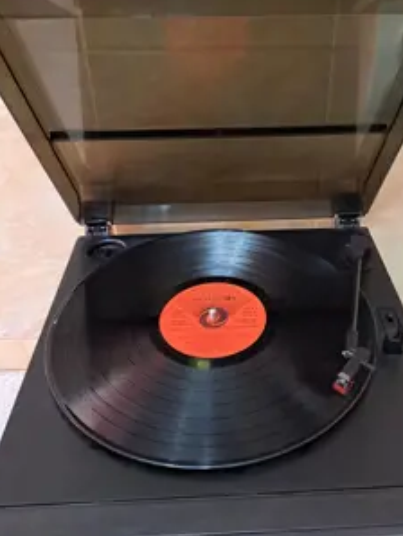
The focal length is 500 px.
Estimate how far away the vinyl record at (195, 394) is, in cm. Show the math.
Opposite edges: (45, 364), (374, 364)
True span ≈ 31.8 cm
Apparent span = 374 − 45 = 329 px
Depth = focal length × true span / apparent span = 500 × 31.8 / 329 = 48.3 cm
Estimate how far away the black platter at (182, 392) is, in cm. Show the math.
Opposite edges: (47, 373), (370, 375)
True span ≈ 31.2 cm
Apparent span = √((370 − 47)² + (375 − 373)²) = 323 px
Depth = focal length × true span / apparent span = 500 × 31.2 / 323 = 48.3 cm
